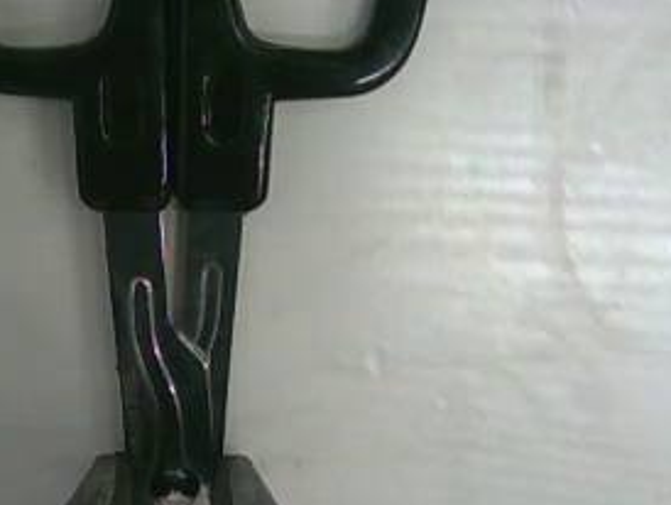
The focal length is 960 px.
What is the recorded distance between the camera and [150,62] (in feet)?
0.400

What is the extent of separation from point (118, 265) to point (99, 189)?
0.037 feet

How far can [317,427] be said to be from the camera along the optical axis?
0.144m

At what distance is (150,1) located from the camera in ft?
0.394

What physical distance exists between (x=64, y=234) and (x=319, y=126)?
3.8 centimetres

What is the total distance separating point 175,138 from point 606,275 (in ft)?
0.205

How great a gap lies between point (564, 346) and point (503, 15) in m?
0.047

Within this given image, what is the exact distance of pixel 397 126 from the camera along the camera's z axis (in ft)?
0.430

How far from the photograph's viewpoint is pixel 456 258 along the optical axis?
0.137 m

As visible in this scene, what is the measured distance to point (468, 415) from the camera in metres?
0.145

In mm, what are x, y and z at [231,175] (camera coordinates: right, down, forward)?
(-14, -10, 127)

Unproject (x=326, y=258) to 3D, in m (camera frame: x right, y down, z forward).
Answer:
(-0.002, 0.001, 0.136)

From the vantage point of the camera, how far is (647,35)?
130 millimetres

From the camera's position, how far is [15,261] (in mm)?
133

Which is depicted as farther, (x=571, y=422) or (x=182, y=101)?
(x=571, y=422)

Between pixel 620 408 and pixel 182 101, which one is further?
pixel 620 408

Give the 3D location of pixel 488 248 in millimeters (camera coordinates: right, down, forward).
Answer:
(21, 0, 137)

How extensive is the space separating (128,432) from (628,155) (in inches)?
3.12

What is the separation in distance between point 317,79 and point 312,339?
0.037m

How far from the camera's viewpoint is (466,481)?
14.9 cm
